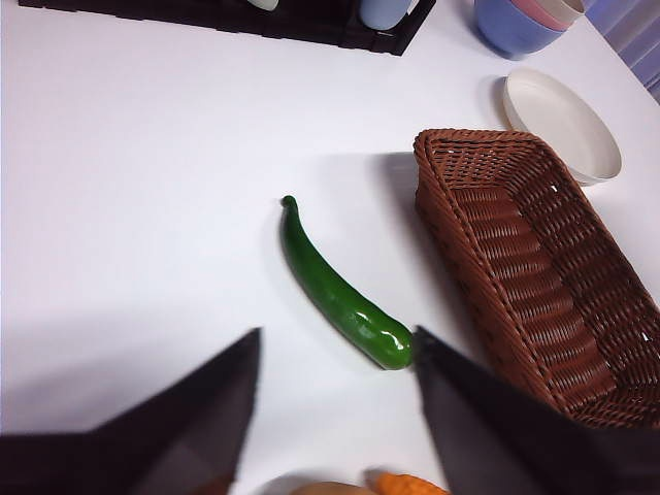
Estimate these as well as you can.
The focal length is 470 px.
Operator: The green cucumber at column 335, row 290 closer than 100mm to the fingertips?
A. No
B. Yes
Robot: A
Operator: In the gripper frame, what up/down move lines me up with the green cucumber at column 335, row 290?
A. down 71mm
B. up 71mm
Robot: A
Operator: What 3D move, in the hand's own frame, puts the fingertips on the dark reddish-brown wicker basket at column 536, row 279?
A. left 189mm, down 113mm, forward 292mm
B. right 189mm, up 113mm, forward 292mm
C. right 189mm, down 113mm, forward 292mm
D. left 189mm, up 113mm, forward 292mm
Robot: C
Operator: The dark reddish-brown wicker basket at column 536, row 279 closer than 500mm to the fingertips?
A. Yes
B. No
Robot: A
